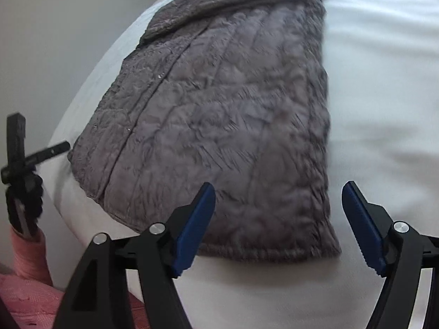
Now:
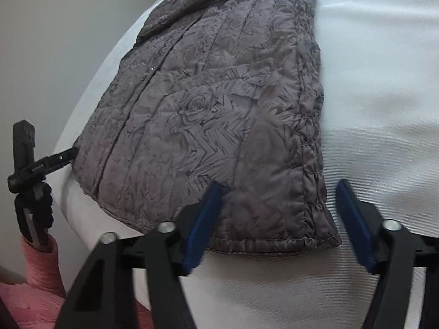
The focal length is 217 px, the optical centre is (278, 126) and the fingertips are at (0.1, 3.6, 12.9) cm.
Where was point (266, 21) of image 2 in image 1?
[276, 42]
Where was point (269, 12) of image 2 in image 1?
[279, 32]
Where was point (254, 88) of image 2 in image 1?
[266, 111]
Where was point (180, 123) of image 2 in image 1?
[193, 138]
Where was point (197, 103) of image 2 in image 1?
[210, 120]
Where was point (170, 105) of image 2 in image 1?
[181, 118]
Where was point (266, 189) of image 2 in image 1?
[279, 206]
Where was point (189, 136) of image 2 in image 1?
[203, 152]
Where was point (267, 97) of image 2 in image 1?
[281, 122]
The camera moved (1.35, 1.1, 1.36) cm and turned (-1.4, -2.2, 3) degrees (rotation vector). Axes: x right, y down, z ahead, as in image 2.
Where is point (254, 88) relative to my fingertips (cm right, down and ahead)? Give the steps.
In image 1: (266, 111)
Lens distortion: small
Corrected for the turn = (266, 111) rotated by (1.4, 2.2, -3) degrees = (273, 106)
Parallax in x = 273 - 254 = 19 px
Pixels from centre = 273 - 278 = -5 px
Depth = (focal length * move right - pixels from centre * move ahead) / parallax = (217 * 1.35 - (-5) * 1.36) / 19 = (292.95 - (-6.8)) / 19 = 299.75 / 19 = 15.8 cm
Right of the camera = (x - centre x) * depth / focal length = (254 - 278) * 15.8 / 217 = -1.7 cm
Down from the camera = (y - centre y) * depth / focal length = (88 - 126) * 15.8 / 217 = -2.8 cm
From the fingertips = (right, down, depth) - fingertips = (-1.7, -2.8, 15.8) - (0.1, 3.6, 12.9) = (-1.8, -6.4, 2.9) cm
Would the fingertips close on that exact spot? no
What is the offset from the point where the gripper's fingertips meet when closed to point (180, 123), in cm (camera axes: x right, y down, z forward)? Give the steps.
In image 1: (193, 138)
Lens distortion: too large to triangulate
Estimated depth ≈ 15.3 cm
Right of the camera ≈ -7.5 cm
Down from the camera ≈ -0.3 cm
From the fingertips = (right, down, depth) - fingertips = (-7.5, -0.3, 15.3) - (0.1, 3.6, 12.9) = (-7.6, -3.9, 2.4) cm
Would the fingertips close on that exact spot? no
